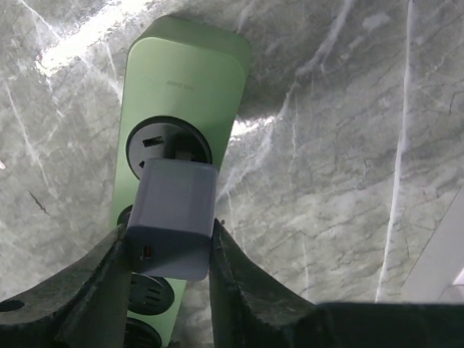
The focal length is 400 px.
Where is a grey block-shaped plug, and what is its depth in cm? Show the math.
Position in the image: (170, 225)
Opposite edges: (131, 214), (212, 223)
Size in pixels = sqrt((212 - 131)^2 + (223 - 214)^2) = 81 px
Actual size: about 2.7 cm
Distance from the camera = focal length * actual size / size in pixels = 400 * 2.7 / 81 = 13.3 cm
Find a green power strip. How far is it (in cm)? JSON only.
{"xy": [186, 74], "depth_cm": 14.4}
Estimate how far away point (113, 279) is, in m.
0.09
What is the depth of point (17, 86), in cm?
19.6
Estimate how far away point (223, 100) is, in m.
0.15
